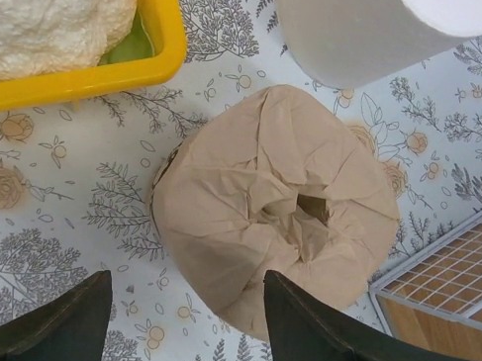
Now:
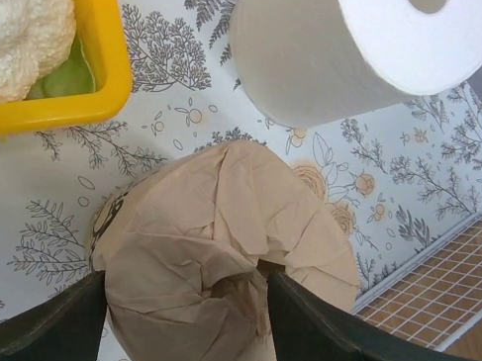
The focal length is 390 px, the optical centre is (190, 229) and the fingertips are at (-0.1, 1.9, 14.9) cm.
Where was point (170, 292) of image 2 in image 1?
[221, 219]
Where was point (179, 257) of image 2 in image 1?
[228, 187]
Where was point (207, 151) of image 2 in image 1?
[250, 97]
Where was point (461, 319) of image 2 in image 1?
out of view
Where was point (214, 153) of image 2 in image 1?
[255, 97]
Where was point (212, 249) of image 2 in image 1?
[256, 178]
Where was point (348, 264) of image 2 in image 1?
[388, 199]
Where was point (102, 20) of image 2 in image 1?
out of view
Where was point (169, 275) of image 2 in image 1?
[219, 204]
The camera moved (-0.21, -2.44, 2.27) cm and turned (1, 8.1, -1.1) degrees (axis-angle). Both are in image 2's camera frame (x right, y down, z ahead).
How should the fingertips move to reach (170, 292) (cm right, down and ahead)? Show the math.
Same point in image 1: (221, 219)
Lens distortion: small
Without the rotation = (221, 219) rotated by (-1, -8.1, 1.1) degrees = (166, 226)
Parallax in y = 226 - 292 = -66 px
Pixels from centre = 226 - 229 = -3 px
Depth = (focal length · move down - pixels from centre · move ahead) / parallax = (390 · (-2.44) - (-3) · 2.27) / (-66) = (-951.6 - (-6.81)) / (-66) = -944.79 / (-66) = 14.3 cm
Right of the camera = (x - centre x) · depth / focal length = (170 - 190) · 14.3 / 390 = -0.7 cm
Down from the camera = (y - centre y) · depth / focal length = (292 - 229) · 14.3 / 390 = 2.3 cm
Offset = (right, down, depth) - fingertips = (-0.7, 2.3, 14.3) - (-0.1, 1.9, 14.9) = (-0.6, 0.4, -0.6) cm
Between the fingers? yes
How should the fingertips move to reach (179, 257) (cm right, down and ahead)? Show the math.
Same point in image 1: (228, 187)
Lens distortion: small
Without the rotation = (228, 187) rotated by (-1, -8.1, 1.1) degrees = (173, 194)
Parallax in y = 194 - 257 = -63 px
Pixels from centre = 194 - 229 = -35 px
Depth = (focal length · move down - pixels from centre · move ahead) / parallax = (390 · (-2.44) - (-35) · 2.27) / (-63) = (-951.6 - (-79.45)) / (-63) = -872.15 / (-63) = 13.8 cm
Right of the camera = (x - centre x) · depth / focal length = (179 - 190) · 13.8 / 390 = -0.4 cm
Down from the camera = (y - centre y) · depth / focal length = (257 - 229) · 13.8 / 390 = 1.0 cm
Offset = (right, down, depth) - fingertips = (-0.4, 1.0, 13.8) - (-0.1, 1.9, 14.9) = (-0.3, -0.9, -1.1) cm
Between the fingers? maybe
